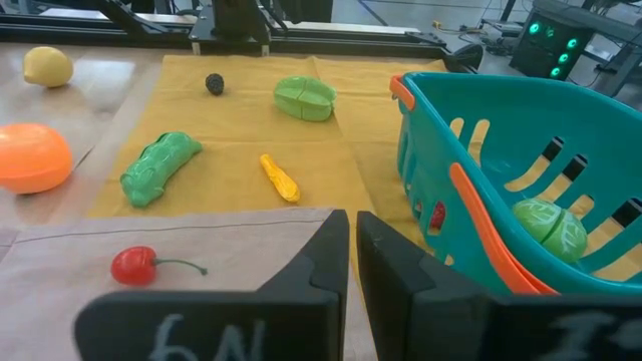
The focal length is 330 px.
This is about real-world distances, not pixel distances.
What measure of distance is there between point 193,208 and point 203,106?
6.46 inches

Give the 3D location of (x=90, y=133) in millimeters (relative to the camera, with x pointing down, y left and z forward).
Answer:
(-44, 228, 323)

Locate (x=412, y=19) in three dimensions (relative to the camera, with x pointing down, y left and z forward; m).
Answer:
(-1.765, -1.034, 3.615)

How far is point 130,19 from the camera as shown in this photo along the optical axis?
48.4 centimetres

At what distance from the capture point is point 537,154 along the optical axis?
0.302 metres

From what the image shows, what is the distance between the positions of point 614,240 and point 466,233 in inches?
5.72

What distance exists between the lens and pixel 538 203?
0.798 ft

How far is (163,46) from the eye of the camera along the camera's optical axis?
50.3cm

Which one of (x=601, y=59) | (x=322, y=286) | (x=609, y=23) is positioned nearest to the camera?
(x=322, y=286)

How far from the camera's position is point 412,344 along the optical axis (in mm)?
62

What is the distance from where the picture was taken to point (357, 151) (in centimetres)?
33.7

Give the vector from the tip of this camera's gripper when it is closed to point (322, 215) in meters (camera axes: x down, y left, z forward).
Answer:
(0.011, 0.008, 0.155)

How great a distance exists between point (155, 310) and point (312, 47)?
1.820ft

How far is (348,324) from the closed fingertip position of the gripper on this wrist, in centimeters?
11.8

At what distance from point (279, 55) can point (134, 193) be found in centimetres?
35.8

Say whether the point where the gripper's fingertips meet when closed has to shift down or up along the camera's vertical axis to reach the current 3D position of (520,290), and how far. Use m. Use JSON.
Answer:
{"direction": "down", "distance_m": 0.026}

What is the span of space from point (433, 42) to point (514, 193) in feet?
1.251

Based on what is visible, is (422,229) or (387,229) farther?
(422,229)

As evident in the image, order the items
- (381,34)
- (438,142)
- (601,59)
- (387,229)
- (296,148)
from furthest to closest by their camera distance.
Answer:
(601,59) > (381,34) > (296,148) > (438,142) > (387,229)

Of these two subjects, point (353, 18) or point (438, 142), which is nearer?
point (438, 142)

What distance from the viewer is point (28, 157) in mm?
238

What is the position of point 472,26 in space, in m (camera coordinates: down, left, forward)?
(-1.708, -1.725, 3.650)

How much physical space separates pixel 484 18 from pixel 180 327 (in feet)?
14.439

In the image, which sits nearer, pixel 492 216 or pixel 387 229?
pixel 387 229

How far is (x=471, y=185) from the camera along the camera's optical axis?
0.160m

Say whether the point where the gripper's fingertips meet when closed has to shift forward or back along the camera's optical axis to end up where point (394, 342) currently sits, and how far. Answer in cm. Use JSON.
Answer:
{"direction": "back", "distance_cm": 3.7}

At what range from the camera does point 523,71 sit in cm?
296.5
